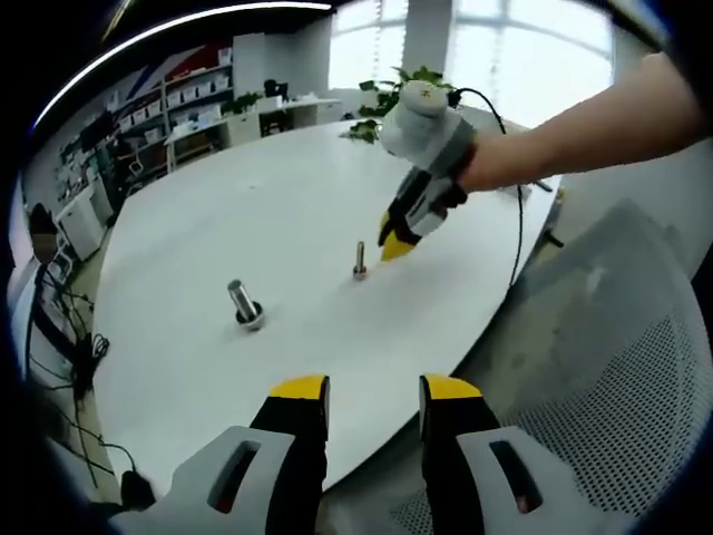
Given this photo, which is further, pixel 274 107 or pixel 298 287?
pixel 274 107

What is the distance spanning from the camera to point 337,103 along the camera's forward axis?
2.561m

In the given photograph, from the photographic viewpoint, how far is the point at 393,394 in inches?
8.76

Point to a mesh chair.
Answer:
(624, 368)

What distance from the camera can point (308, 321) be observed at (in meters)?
0.278

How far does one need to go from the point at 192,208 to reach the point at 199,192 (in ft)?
0.357

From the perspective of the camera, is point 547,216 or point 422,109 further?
point 547,216

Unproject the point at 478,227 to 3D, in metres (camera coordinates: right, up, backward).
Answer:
(0.227, 0.092, -0.454)

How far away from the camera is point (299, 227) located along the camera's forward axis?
411mm

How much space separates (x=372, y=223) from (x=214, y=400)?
1.243ft

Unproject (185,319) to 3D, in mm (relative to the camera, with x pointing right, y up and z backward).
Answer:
(-265, -68, -256)

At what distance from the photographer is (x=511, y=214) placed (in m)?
0.522

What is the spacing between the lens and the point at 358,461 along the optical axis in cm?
17.0

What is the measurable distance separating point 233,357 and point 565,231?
2.594m

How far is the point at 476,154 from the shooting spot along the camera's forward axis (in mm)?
188

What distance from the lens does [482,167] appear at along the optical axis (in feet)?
0.615

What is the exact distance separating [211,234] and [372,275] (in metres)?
0.336

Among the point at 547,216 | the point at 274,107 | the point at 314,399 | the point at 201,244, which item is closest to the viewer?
the point at 314,399
